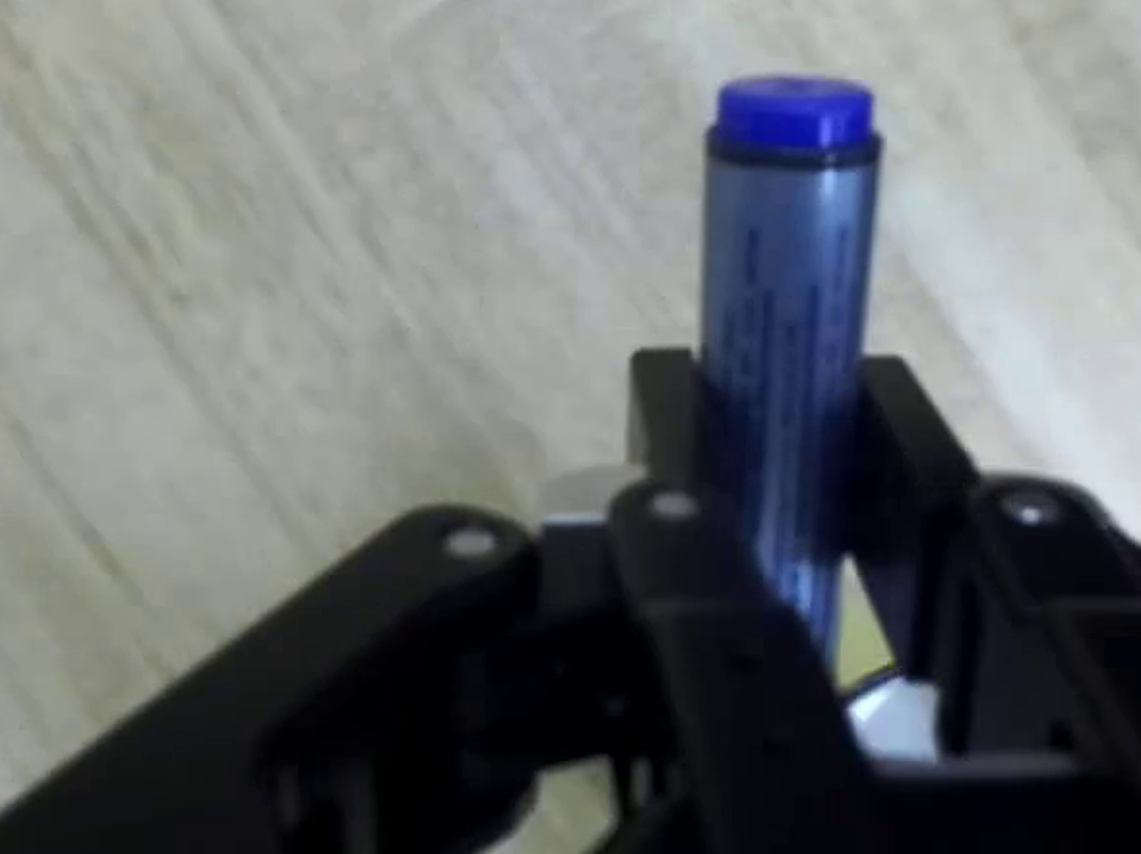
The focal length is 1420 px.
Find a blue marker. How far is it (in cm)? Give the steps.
Pixel: (795, 148)
Edges: (700, 355), (858, 369)
Apparent span = sqrt((858 - 700)^2 + (369 - 355)^2) = 159 px
Actual span ≈ 1.7 cm
Distance = focal length * actual span / apparent span = 1420 * 1.7 / 159 = 15.2 cm
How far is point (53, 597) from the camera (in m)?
0.34
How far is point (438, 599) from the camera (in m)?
0.11
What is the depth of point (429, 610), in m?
0.11
